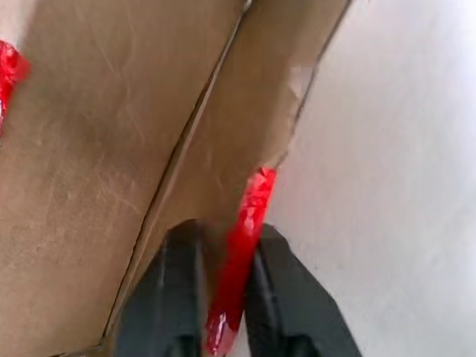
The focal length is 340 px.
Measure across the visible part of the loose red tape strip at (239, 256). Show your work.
Actual size ≈ 4.5 cm
Endpoints: (214, 355), (262, 167)
Apparent size = sqrt((262 - 214)^2 + (355 - 167)^2) = 194 px
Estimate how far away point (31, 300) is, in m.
0.097
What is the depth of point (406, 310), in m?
0.094
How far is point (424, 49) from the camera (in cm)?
9.9
